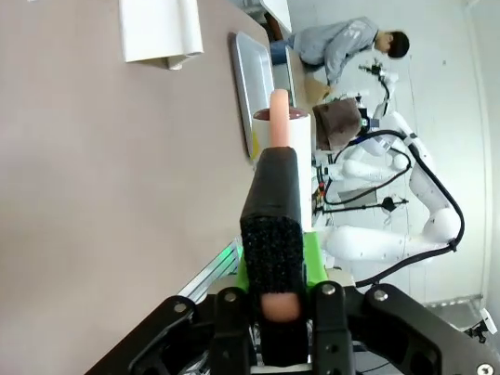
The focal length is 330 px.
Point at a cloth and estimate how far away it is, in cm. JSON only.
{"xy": [337, 120], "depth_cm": 94.3}
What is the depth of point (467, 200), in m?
3.630
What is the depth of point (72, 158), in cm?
31.7
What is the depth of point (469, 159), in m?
3.564
